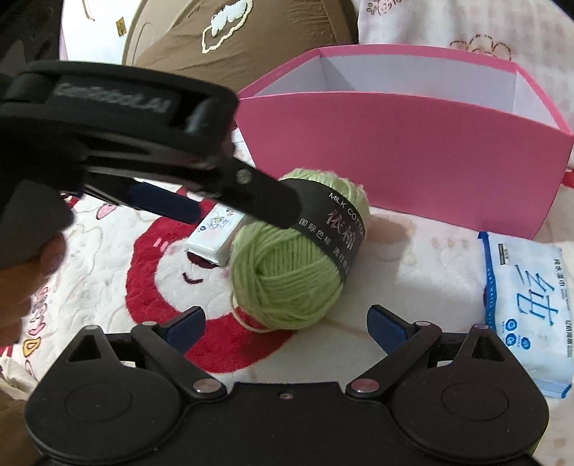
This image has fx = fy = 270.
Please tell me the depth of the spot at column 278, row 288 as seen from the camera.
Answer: approximately 5.6 in
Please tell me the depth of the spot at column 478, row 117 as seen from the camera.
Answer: approximately 4.6 in
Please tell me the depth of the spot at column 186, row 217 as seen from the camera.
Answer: approximately 7.0 in
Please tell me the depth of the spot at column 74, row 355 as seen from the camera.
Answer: approximately 2.4 in
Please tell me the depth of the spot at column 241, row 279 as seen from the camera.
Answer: approximately 5.9 in
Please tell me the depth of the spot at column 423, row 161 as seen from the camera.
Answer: approximately 6.6 in
